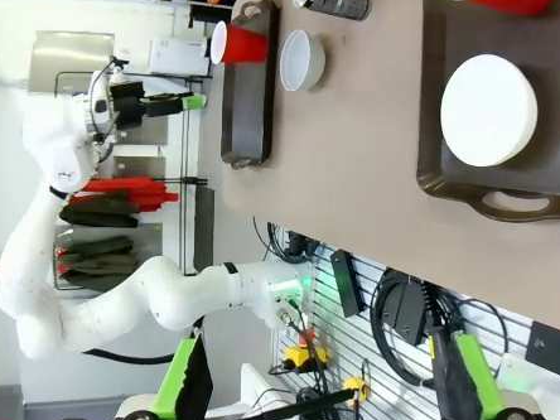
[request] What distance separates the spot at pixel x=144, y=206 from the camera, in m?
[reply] roughly 3.965 metres
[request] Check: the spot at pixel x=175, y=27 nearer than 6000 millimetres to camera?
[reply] yep
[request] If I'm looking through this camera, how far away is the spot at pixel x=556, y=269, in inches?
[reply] roughly 15.8 inches
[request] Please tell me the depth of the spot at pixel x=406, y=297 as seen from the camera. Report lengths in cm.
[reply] roughly 80.1 centimetres
